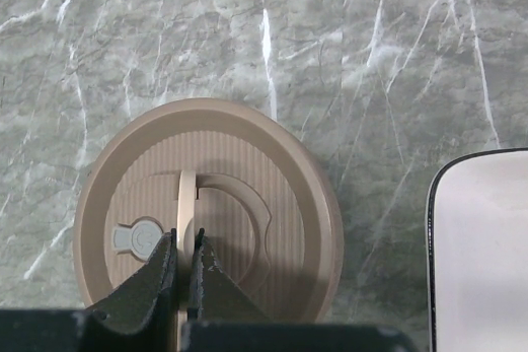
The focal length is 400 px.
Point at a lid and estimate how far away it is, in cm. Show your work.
Position in the image: (289, 214)
Edge pixels: (81, 196), (340, 216)
Span in the image = √((340 - 81)² + (216 - 196)²) = 260 px
Real span ≈ 10.4 cm
Depth = focal length · real span / span in the image = 400 · 10.4 / 260 = 16.0 cm
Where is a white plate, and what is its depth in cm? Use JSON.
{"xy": [481, 285], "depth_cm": 17.9}
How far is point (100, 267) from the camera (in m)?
0.164
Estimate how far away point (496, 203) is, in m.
0.176
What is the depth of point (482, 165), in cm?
17.4
